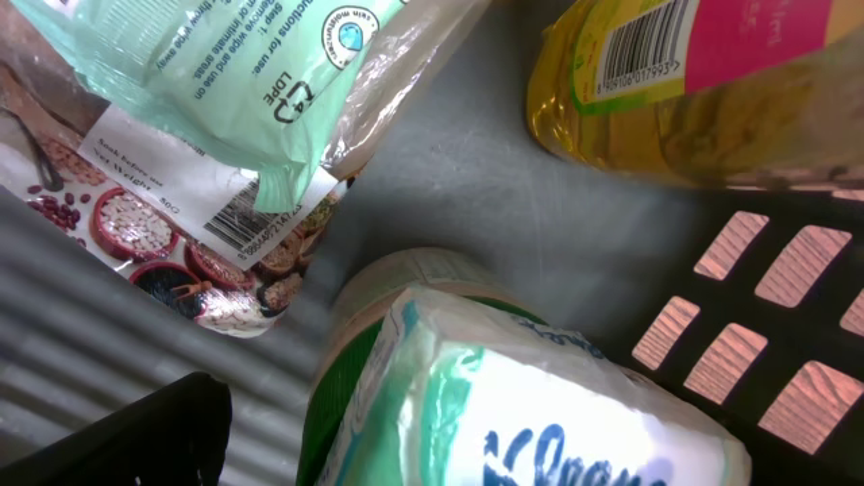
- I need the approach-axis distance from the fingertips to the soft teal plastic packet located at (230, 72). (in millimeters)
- 20 millimeters
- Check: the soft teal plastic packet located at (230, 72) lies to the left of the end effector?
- Yes
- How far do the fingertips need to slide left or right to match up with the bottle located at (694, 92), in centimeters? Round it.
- Right by 5 centimeters
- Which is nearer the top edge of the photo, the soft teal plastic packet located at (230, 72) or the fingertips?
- The soft teal plastic packet located at (230, 72)
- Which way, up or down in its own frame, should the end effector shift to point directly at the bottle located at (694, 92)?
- Up
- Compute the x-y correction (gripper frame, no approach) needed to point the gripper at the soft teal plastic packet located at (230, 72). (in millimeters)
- Left by 38 millimeters; up by 65 millimeters
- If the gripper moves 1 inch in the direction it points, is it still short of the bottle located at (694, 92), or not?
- No
